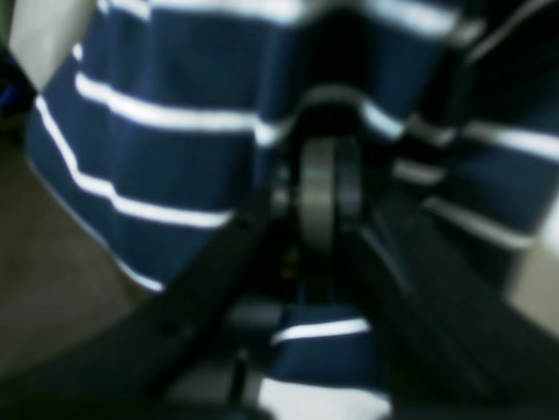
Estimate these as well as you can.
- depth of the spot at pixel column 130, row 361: 0.06 m
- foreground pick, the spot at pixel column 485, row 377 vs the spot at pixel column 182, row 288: the spot at pixel column 485, row 377
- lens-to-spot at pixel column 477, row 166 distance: 0.13 m
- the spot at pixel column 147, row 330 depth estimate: 0.06 m
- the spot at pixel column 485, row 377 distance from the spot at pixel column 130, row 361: 0.05 m
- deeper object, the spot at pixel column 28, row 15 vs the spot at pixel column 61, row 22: the spot at pixel column 28, row 15
